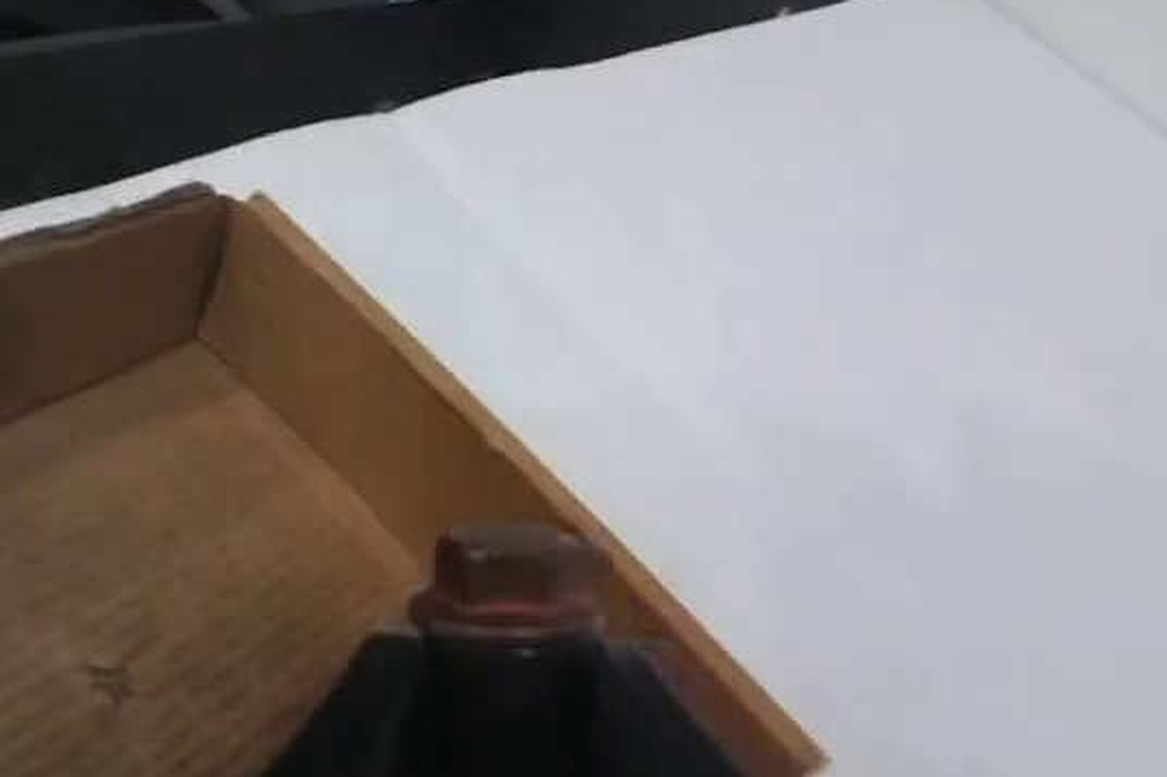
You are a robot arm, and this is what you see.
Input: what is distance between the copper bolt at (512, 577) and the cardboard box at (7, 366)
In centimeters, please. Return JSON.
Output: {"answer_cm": 13.3}
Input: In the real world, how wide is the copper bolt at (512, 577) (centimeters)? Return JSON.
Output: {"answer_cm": 1.9}
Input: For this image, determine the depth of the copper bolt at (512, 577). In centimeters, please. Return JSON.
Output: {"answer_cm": 10.7}
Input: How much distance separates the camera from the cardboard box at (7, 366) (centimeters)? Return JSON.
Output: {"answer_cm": 20.0}
